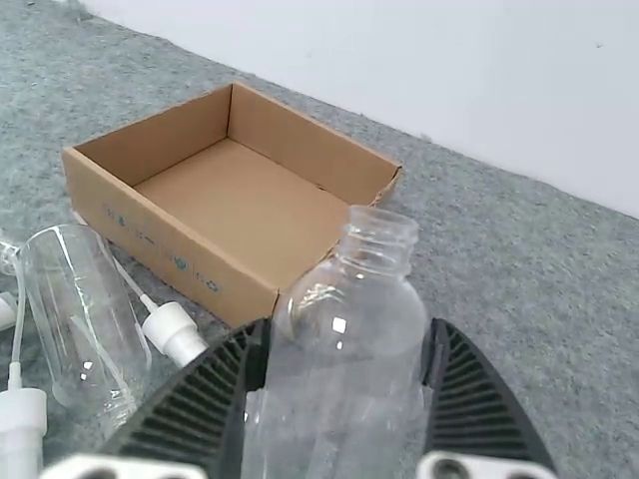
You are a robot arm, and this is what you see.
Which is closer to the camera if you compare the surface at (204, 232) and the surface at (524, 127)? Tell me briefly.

The surface at (204, 232), it seems.

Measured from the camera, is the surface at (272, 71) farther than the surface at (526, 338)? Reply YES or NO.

YES

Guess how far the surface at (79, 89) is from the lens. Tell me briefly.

It's about 0.40 m away.

